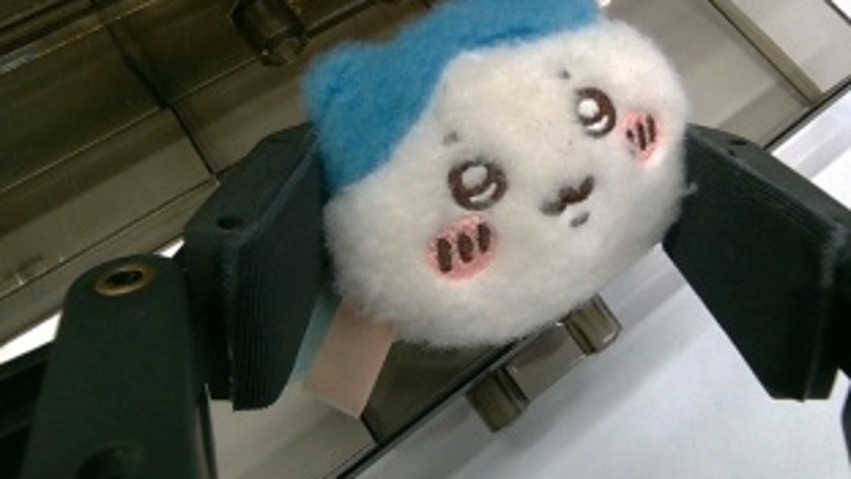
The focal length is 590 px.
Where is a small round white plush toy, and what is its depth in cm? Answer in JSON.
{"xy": [499, 119], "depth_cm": 8.2}
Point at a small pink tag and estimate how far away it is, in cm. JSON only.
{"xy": [359, 338], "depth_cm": 8.9}
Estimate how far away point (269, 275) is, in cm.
7.1
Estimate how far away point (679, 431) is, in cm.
13.1
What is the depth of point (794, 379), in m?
0.076
